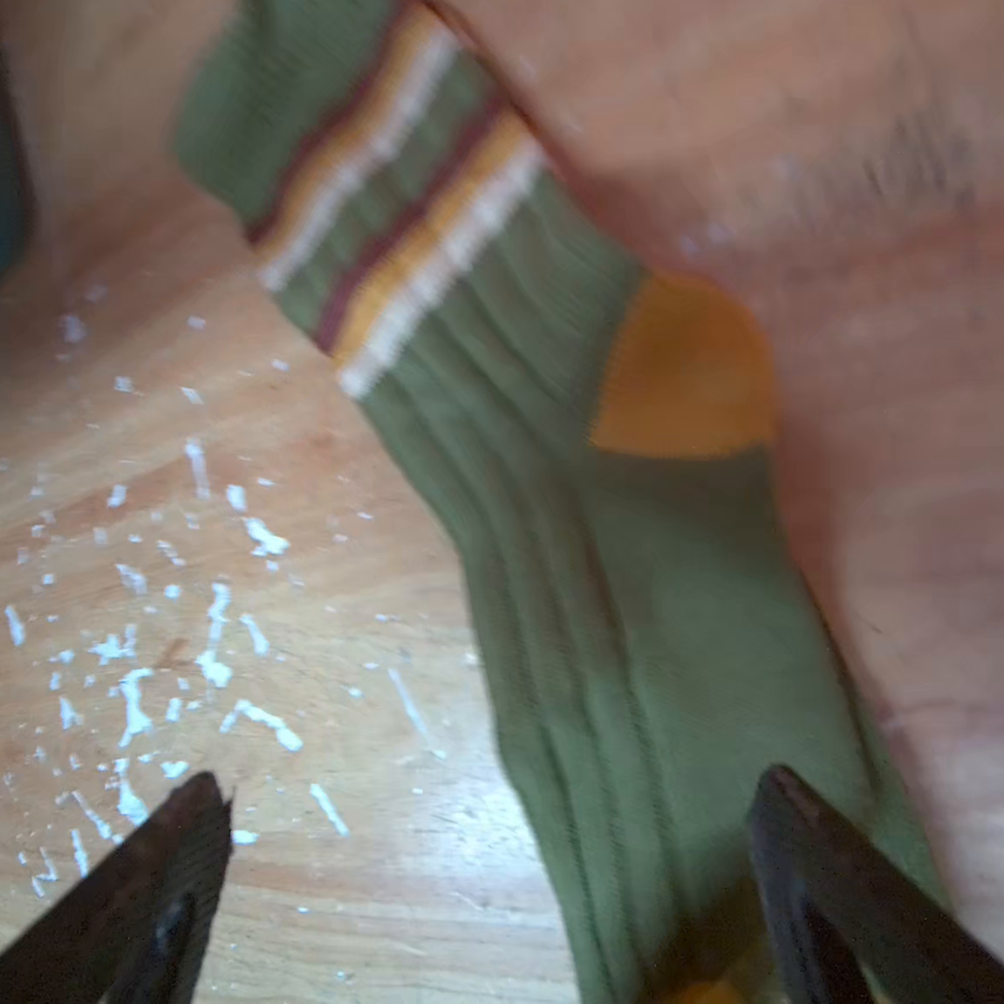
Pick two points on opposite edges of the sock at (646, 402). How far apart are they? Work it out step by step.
Real size ≈ 9.5 cm
Edge pixels: (430, 507), (765, 346)
Size in the image = √((765 - 430)² + (507 - 346)²) = 372 px
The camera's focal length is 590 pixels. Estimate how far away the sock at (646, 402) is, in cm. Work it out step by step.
Distance = focal length × real size / size in the image = 590 × 9.5 / 372 = 15.1 cm
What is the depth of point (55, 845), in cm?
27.1
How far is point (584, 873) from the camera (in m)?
0.151
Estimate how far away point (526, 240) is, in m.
0.151
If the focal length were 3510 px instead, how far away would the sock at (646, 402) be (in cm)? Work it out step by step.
Distance = focal length × real size / size in the image = 3510 × 9.5 / 372 = 89.6 cm
